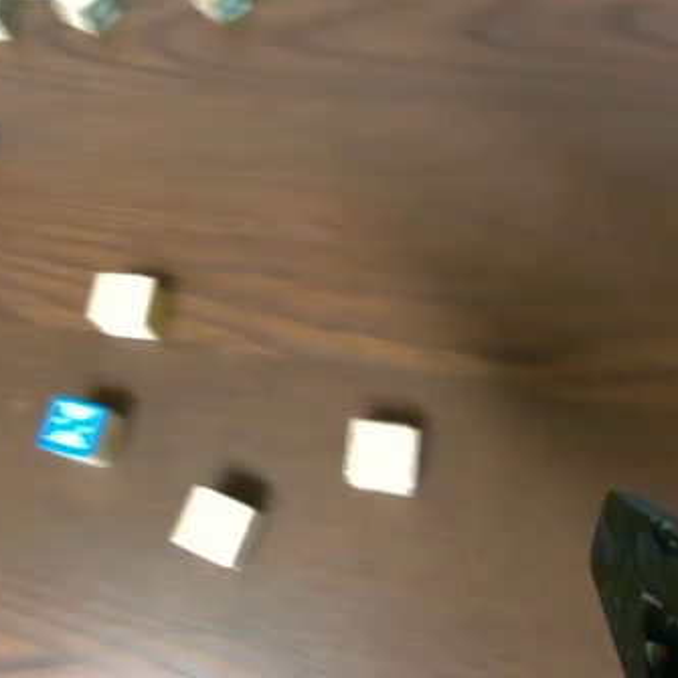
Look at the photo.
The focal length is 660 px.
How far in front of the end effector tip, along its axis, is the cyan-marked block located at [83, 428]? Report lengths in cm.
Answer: 22.4
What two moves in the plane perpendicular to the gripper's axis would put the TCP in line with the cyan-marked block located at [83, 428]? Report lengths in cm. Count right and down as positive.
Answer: (-9.4, 13.4)
